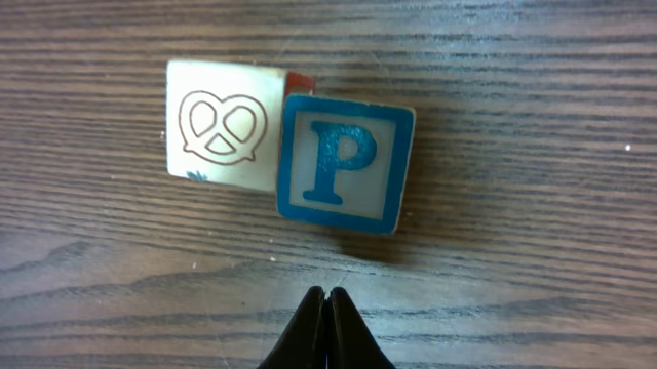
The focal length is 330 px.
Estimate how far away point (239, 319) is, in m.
0.128
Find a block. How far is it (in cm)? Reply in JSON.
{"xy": [347, 137], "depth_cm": 7.4}
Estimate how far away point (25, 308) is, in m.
0.152
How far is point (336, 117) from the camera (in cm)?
7.3
